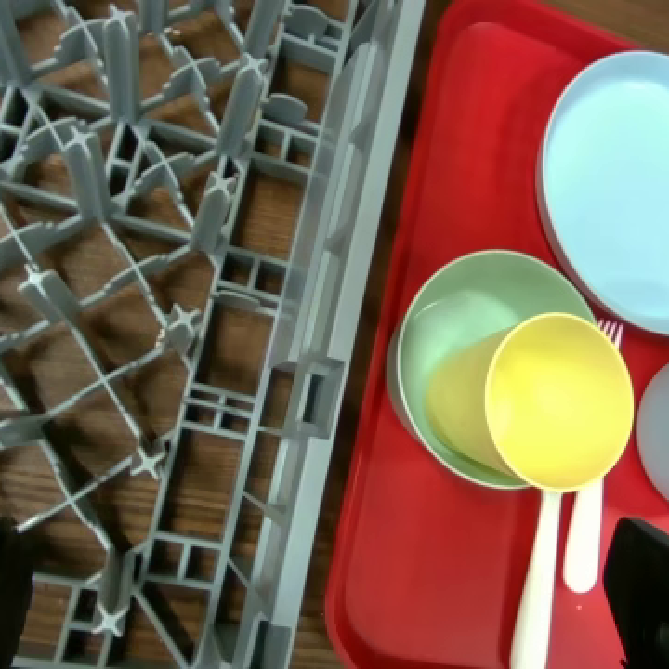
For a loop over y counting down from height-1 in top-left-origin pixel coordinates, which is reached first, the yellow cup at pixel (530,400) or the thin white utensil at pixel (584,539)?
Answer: the thin white utensil
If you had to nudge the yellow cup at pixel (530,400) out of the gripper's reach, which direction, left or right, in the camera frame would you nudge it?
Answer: right
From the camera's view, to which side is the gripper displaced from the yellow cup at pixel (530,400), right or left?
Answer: left
